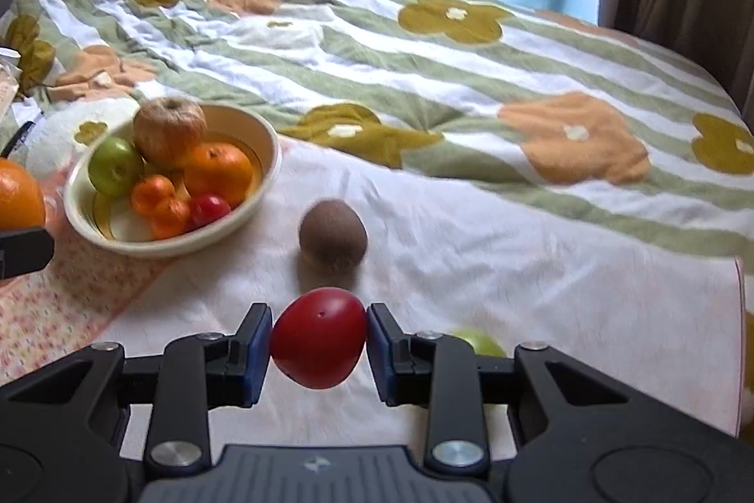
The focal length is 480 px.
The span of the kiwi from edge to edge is 56 millimeters.
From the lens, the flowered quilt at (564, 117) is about 775 millimeters away.
